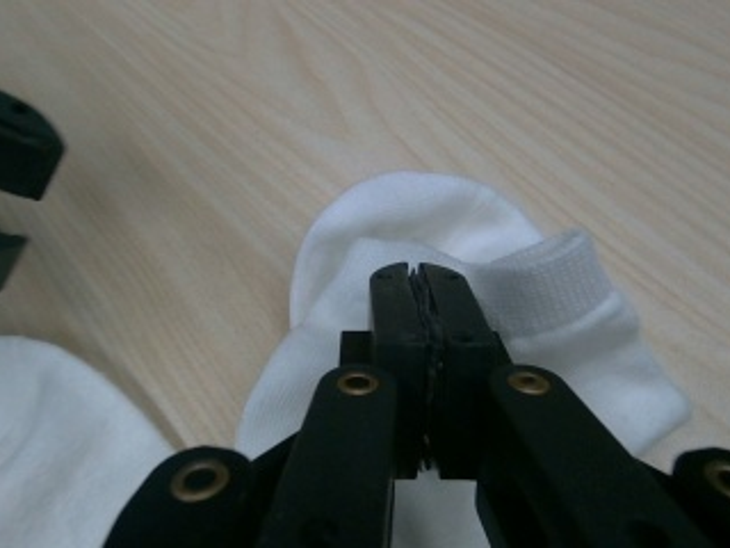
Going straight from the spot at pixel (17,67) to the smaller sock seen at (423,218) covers 17.3 cm.
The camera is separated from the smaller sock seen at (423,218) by 11.9 cm.
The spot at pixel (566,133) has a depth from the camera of 17.1 cm.
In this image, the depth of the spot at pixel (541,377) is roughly 7.2 cm.
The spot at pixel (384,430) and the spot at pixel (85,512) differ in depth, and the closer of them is the spot at pixel (384,430).
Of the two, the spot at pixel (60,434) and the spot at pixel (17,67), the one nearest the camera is the spot at pixel (60,434).
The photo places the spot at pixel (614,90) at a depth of 18.0 cm.
